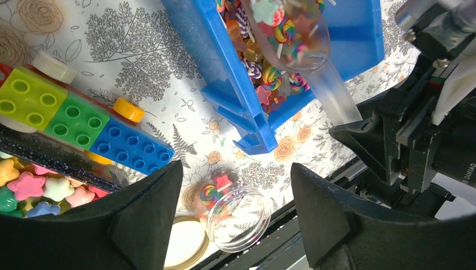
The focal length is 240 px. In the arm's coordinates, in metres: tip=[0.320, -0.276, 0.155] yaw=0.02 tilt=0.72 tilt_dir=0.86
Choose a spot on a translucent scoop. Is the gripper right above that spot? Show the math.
Translucent scoop: at (294, 42)
Spot straight below the gripper: (171, 115)
Gap right in the picture ≈ 0.093 m
Gap up in the picture ≈ 0.074 m
Picture right, in the arm's axes = (cos(yaw), sin(yaw)) = (cos(0.02), sin(0.02)) = (1.000, 0.020)
Picture up, in the arm's axes = (-sin(yaw), cos(yaw)) = (-0.020, 1.000)
Move = gap right · picture right + gap up · picture up = 0.093 · (1.000, 0.020) + 0.074 · (-0.020, 1.000) = (0.092, 0.076) m
New position = tip + move = (0.320, -0.276) + (0.092, 0.076) = (0.412, -0.200) m
Distance to move = √(0.092² + 0.076²) = 0.119 m
Lined up (within 0.02 m)? 0.119 ≥ 0.02, so no
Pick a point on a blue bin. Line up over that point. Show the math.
Blue bin: at (354, 17)
Spot straight below the gripper: (171, 115)
Gap right in the picture ≈ 0.149 m
Gap up in the picture ≈ 0.097 m
Picture right, in the arm's axes = (cos(yaw), sin(yaw)) = (cos(0.02), sin(0.02)) = (1.000, 0.020)
Picture up, in the arm's axes = (-sin(yaw), cos(yaw)) = (-0.020, 1.000)
Move = gap right · picture right + gap up · picture up = 0.149 · (1.000, 0.020) + 0.097 · (-0.020, 1.000) = (0.147, 0.100) m
New position = tip + move = (0.320, -0.276) + (0.147, 0.100) = (0.467, -0.176) m
Distance to move = √(0.147² + 0.100²) = 0.178 m
Lined up before the move (within 0.02 m)? 0.178 ≥ 0.02, so no
